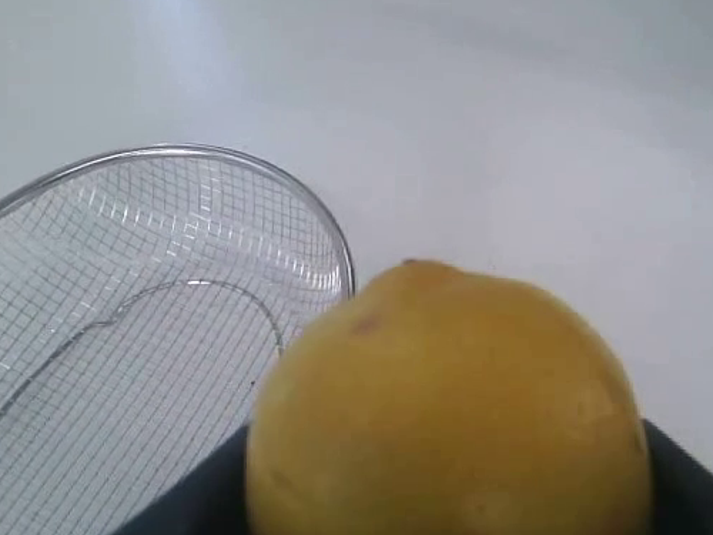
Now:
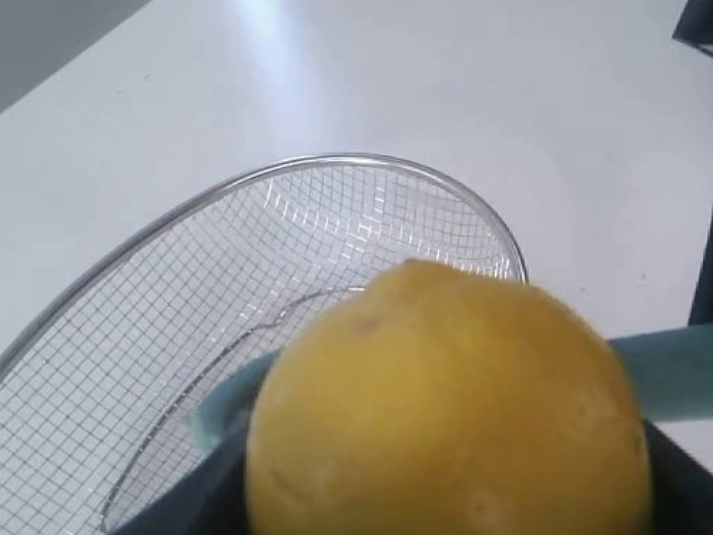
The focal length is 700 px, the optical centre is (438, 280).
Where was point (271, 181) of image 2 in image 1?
[85, 179]
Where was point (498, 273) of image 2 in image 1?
[321, 268]
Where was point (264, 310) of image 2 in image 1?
[98, 307]
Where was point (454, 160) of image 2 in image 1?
[301, 136]
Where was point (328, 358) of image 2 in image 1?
moved
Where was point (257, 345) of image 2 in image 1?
[91, 345]
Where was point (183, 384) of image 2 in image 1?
[10, 390]
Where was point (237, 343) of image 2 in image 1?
[69, 343]
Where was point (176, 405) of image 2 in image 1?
[2, 412]
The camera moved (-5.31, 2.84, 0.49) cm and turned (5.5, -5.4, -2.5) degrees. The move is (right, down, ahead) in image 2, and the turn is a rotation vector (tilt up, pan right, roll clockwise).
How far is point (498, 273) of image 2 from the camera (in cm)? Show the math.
In image 1: (321, 268)
Lens distortion: small
With the camera's turn undone = (321, 268) rotated by (-5.5, 5.4, 2.5) degrees = (387, 331)
Shift in x = 387 - 498 = -111 px
Pixels from centre = 387 - 438 = -51 px
Depth = (focal length * move right - pixels from centre * move ahead) / shift = (700 * (-5.31) - (-51) * 0.49) / (-111) = (-3717 - (-24.99)) / (-111) = -3692.01 / (-111) = 33.3 cm
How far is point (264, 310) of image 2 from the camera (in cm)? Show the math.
In image 1: (98, 307)
Lens distortion: small
With the camera's turn undone = (98, 307) rotated by (-5.5, 5.4, 2.5) degrees = (172, 359)
Shift in x = 172 - 264 = -92 px
Pixels from centre = 172 - 438 = -266 px
Depth = (focal length * move right - pixels from centre * move ahead) / shift = (700 * (-5.31) - (-266) * 0.49) / (-92) = (-3717 - (-130.34)) / (-92) = -3586.66 / (-92) = 39.0 cm
